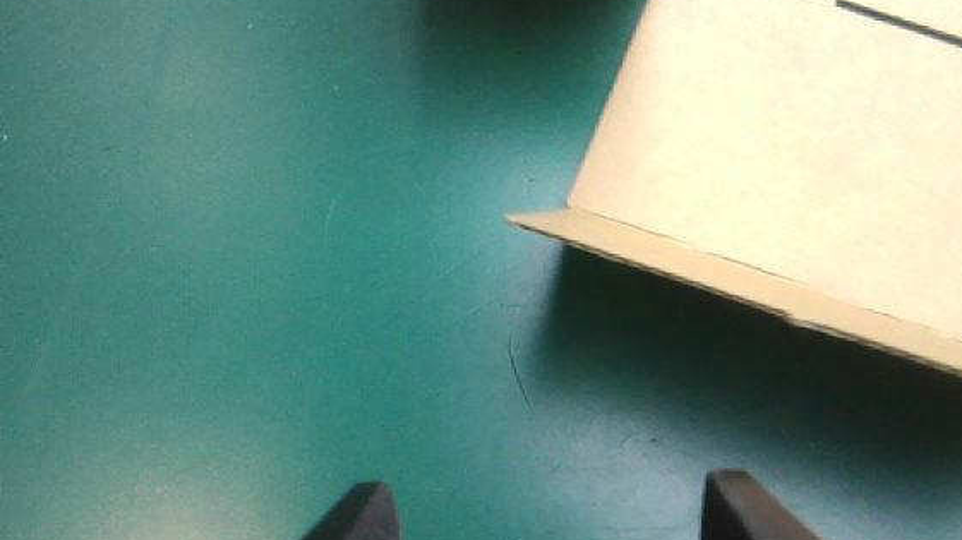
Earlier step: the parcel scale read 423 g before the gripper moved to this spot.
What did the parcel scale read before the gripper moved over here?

The parcel scale read 423 g.

Need depth of the box at (858, 170) from the camera.

27.4 centimetres.

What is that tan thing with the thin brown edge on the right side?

A cardboard box

Whether the box at (858, 170) is to the gripper's right. Reply YES or NO.

YES.

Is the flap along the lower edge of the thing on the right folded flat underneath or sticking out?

The flap is sticking out from the lower edge.

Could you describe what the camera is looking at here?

The camera looks down on a scuffed green surface with a tan cardboard box reaching in from the right and casting a dark shadow below it. Two dark gripper fingertips poke in along the bottom edge, and there is a dark patch at the top.

